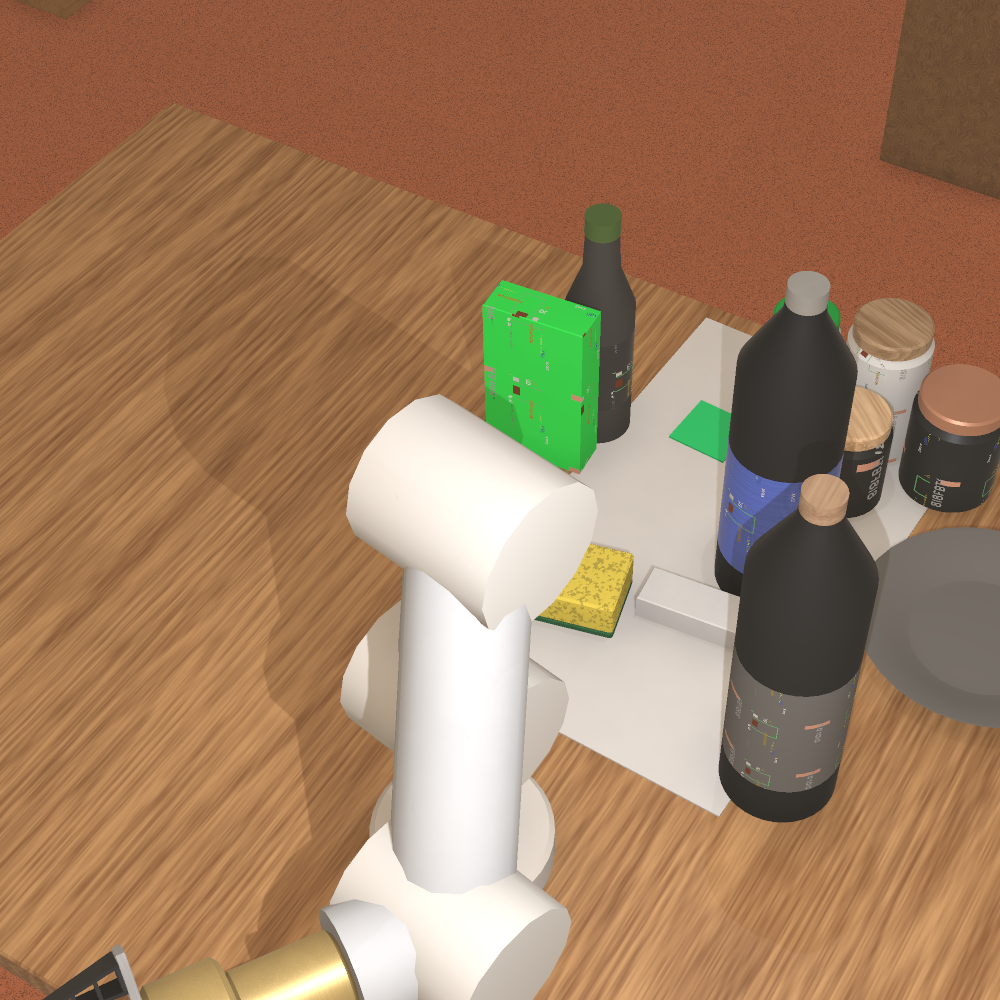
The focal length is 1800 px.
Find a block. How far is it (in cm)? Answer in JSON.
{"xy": [689, 607], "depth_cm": 143.5}
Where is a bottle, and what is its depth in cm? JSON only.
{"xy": [797, 657], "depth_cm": 118.3}
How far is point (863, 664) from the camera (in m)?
1.43
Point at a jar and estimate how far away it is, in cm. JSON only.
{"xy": [953, 439], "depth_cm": 146.5}
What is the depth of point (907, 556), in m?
1.48
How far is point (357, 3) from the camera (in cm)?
372.8
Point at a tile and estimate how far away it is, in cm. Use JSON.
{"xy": [705, 430], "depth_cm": 160.0}
